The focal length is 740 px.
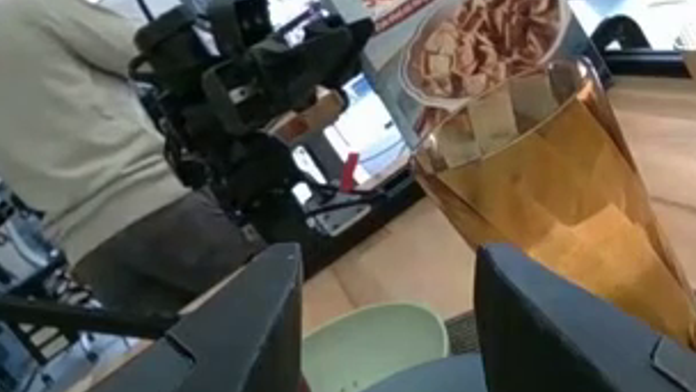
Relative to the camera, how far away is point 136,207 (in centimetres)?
122.0

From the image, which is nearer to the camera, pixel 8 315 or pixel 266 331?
pixel 266 331

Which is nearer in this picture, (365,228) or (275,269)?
(275,269)

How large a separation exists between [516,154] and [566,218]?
0.124 feet

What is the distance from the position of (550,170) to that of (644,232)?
0.058m

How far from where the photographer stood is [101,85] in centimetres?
125.2

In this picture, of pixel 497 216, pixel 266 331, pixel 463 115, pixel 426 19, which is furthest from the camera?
pixel 426 19

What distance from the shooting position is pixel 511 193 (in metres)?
0.298

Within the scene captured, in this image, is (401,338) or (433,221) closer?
(401,338)

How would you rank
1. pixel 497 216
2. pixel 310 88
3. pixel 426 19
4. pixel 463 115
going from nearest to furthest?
pixel 497 216, pixel 463 115, pixel 310 88, pixel 426 19

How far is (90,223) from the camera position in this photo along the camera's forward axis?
4.038 ft

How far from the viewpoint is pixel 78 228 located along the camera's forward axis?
4.060ft

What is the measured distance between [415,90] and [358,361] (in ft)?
0.992

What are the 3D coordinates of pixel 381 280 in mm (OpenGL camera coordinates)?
(29, -74, -663)

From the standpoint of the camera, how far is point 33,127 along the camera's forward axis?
1.224 meters

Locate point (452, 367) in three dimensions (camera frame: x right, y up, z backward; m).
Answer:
(0.053, -0.087, -0.385)

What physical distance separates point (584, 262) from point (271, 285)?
248 mm

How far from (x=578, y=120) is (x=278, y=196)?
476 mm

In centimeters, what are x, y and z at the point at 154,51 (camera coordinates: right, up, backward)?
(-16.8, 12.6, -64.2)

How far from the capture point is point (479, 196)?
0.301 metres

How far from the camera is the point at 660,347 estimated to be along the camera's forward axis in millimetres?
75

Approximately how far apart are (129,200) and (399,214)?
1.942 feet

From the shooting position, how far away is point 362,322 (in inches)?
20.83
